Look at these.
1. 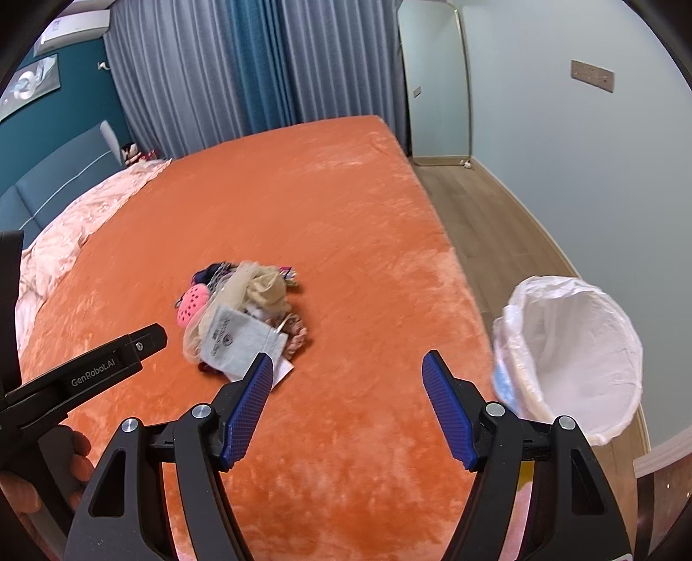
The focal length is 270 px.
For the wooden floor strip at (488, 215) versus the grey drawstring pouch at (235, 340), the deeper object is the wooden floor strip.
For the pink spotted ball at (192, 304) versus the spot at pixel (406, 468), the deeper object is the pink spotted ball at (192, 304).
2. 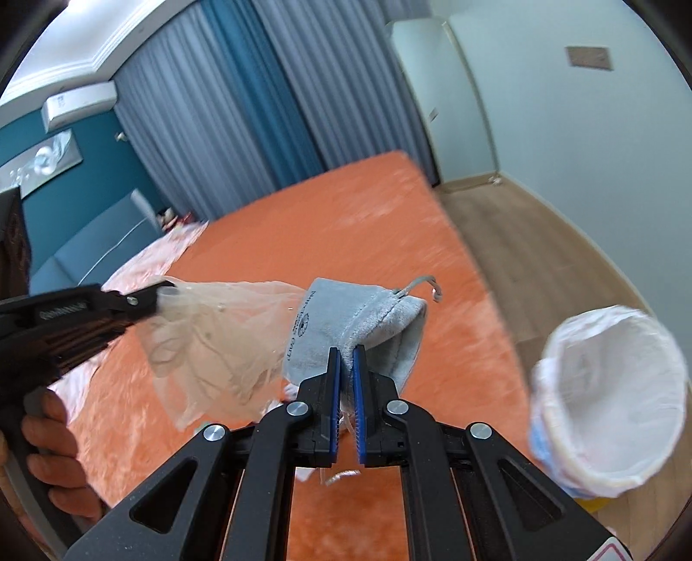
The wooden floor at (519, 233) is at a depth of 1223 mm.
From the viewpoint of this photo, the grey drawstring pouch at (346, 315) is 146 mm away.
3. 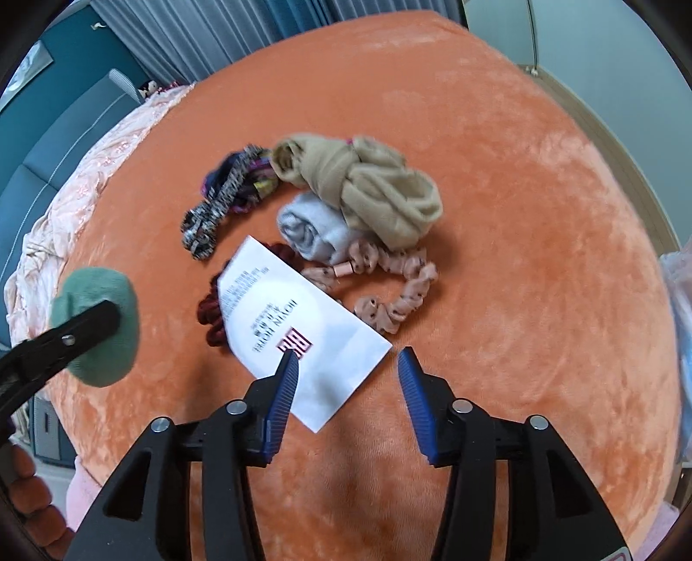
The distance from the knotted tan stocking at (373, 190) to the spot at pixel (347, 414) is 124 mm.
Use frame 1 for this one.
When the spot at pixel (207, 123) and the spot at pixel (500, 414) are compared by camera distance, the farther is the spot at pixel (207, 123).
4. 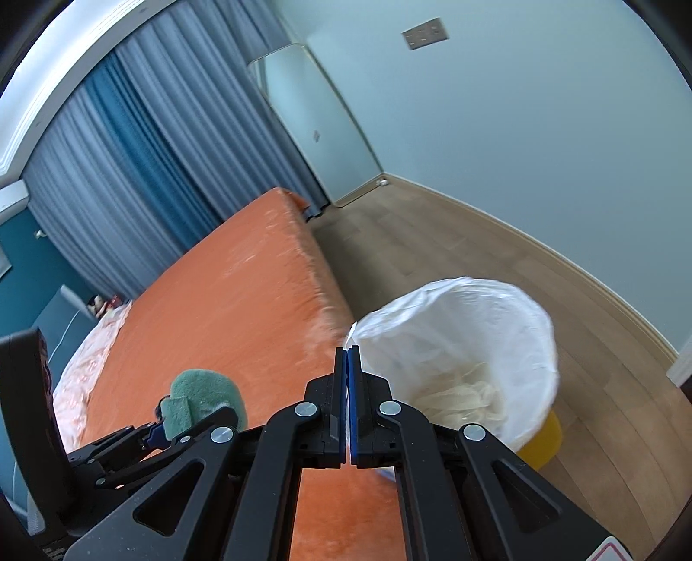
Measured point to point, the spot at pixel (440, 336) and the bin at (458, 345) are 44 mm apart.
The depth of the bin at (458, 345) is 407 mm.
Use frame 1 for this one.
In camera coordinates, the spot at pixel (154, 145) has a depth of 1702 mm.
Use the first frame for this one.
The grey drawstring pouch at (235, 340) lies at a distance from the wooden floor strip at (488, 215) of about 1484 mm.
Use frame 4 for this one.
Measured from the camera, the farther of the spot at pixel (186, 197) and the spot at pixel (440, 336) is the spot at pixel (186, 197).
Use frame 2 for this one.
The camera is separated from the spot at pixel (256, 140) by 1777 mm.
